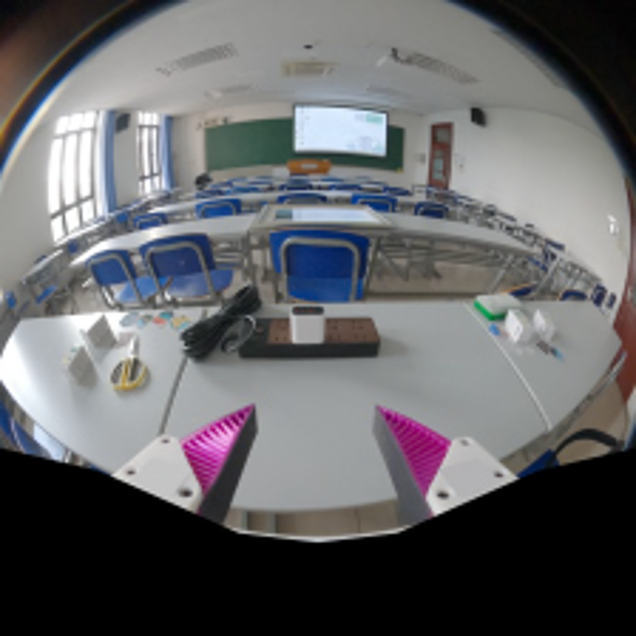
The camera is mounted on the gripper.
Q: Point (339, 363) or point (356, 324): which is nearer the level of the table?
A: Point (339, 363).
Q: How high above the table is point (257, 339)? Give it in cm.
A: 3.0cm.
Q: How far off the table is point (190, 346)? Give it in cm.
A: 3.3cm.
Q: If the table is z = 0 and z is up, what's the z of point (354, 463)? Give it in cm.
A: 0.0cm.
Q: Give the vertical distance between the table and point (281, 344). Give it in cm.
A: 2.8cm.
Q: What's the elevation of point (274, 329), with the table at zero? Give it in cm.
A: 2.9cm.
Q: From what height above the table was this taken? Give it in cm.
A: 28.3cm.
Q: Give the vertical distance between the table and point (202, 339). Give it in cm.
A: 3.5cm.
